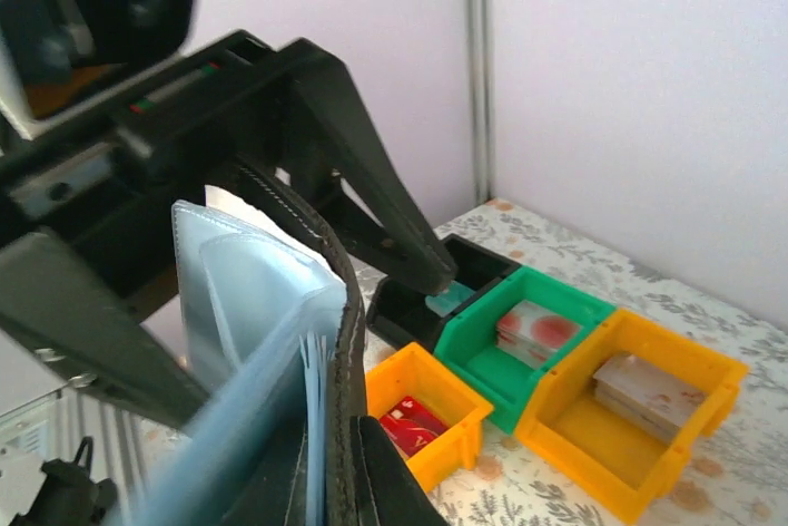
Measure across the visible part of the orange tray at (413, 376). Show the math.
Physical span ≈ 13.7 cm
Edges: (392, 356), (472, 468)
Span in pixels = √((472 − 392)² + (468 − 356)²) = 138 px
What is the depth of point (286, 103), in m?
0.150
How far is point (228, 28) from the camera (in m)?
0.588
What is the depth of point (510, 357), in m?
0.592
